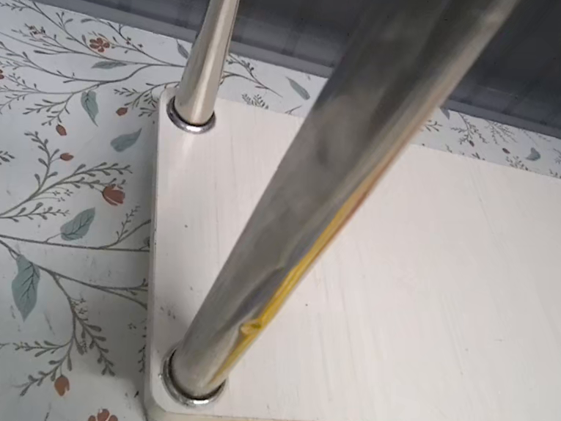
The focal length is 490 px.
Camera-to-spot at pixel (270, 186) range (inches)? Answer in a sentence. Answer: From the lens, the spot at pixel (270, 186) is about 5.4 in away.
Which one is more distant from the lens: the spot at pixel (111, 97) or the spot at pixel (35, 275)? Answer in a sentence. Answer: In this photo, of the spot at pixel (111, 97) and the spot at pixel (35, 275), the more distant one is the spot at pixel (111, 97).
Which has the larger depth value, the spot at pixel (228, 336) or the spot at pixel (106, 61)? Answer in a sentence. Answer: Given the spot at pixel (228, 336) and the spot at pixel (106, 61), the farther one from the lens is the spot at pixel (106, 61).
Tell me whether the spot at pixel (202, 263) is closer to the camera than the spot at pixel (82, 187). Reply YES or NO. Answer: YES.
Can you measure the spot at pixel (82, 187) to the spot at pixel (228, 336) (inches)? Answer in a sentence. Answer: The direct distance between the spot at pixel (82, 187) and the spot at pixel (228, 336) works out to 8.0 in.
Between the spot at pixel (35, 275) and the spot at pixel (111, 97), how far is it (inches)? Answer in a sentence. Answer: The straight-line distance between the spot at pixel (111, 97) and the spot at pixel (35, 275) is 6.3 in.
